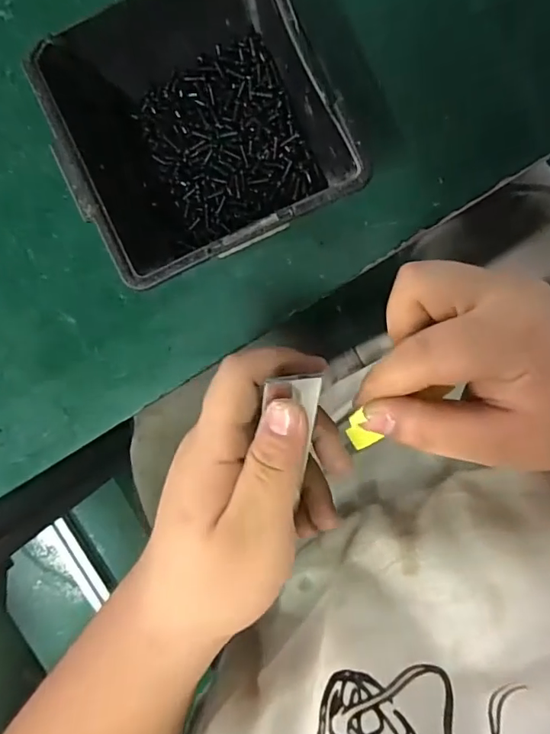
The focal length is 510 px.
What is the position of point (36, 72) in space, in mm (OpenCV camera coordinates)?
(-102, -127, 216)

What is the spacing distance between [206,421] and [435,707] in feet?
0.458

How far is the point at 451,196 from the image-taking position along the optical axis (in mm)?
267

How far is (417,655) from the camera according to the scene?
8.30 inches

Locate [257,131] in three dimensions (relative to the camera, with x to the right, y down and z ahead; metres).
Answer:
(-0.009, -0.123, 0.259)

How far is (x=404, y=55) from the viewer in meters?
0.262

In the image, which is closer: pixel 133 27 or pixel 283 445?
pixel 283 445

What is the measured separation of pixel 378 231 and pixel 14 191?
0.204m

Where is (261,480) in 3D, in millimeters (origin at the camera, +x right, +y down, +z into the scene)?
(-5, 44, 203)

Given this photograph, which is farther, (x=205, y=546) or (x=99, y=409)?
(x=99, y=409)

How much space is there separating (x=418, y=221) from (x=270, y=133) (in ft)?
0.300

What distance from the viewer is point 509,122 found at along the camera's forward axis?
0.263 m

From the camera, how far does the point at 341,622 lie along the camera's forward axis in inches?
8.97

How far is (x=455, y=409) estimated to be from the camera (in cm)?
19.9

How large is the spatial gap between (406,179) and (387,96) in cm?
4.6

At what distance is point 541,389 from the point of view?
0.612ft

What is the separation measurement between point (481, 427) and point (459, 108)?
0.178 meters

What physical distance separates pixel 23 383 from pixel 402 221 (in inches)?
9.07

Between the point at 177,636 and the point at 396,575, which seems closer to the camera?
the point at 177,636

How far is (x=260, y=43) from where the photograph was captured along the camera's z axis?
254 millimetres

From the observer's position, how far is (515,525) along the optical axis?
0.747ft

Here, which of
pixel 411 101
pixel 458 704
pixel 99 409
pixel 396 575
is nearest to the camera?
pixel 458 704

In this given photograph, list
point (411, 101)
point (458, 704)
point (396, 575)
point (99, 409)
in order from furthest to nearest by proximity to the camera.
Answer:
point (99, 409) → point (411, 101) → point (396, 575) → point (458, 704)
